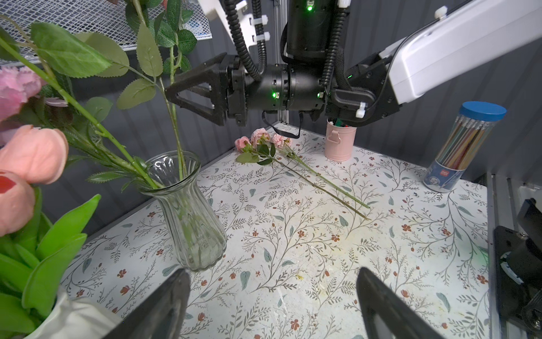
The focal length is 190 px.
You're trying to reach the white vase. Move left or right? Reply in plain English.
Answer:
Hmm, left.
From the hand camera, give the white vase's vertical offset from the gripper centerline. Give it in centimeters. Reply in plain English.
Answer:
You need 13.3 centimeters down.
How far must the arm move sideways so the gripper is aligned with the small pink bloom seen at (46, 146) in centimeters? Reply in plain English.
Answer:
Probably 17.0 centimeters to the left.
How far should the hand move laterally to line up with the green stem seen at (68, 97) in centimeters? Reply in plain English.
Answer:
From here, 18.7 centimeters to the left.
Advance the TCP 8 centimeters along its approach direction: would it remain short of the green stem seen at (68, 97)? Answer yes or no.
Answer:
Yes
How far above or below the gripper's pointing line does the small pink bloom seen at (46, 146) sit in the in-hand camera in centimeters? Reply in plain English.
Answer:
3.8 centimeters up.
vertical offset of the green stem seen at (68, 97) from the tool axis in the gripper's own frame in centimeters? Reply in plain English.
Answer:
Move 6.5 centimeters up.
